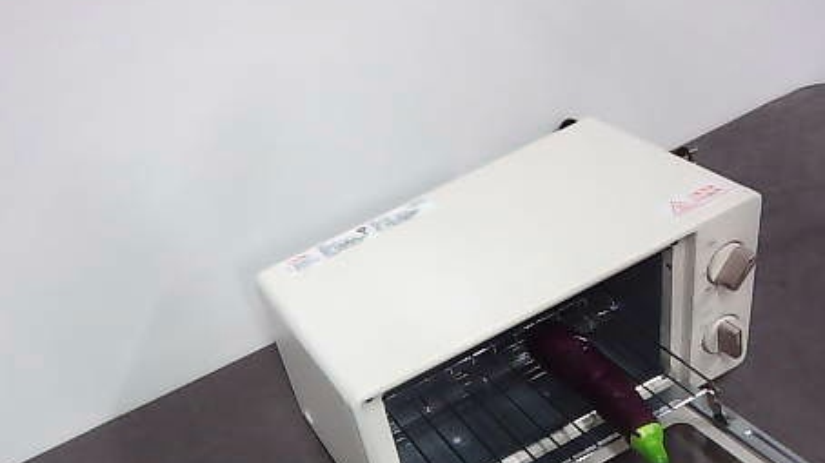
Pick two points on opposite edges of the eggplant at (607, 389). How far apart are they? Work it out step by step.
Actual size ≈ 3.5 cm
Edge pixels: (593, 405), (623, 371)
Apparent size = sqrt((623 - 593)^2 + (405 - 371)^2) = 45 px
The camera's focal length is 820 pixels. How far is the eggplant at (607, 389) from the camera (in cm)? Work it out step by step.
Distance from the camera = focal length * actual size / apparent size = 820 * 3.5 / 45 = 63.8 cm
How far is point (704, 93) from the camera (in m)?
1.06
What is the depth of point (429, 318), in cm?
61.7
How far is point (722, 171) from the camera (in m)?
1.01
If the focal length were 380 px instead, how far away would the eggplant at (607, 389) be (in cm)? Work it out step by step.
Distance from the camera = focal length * actual size / apparent size = 380 * 3.5 / 45 = 29.6 cm
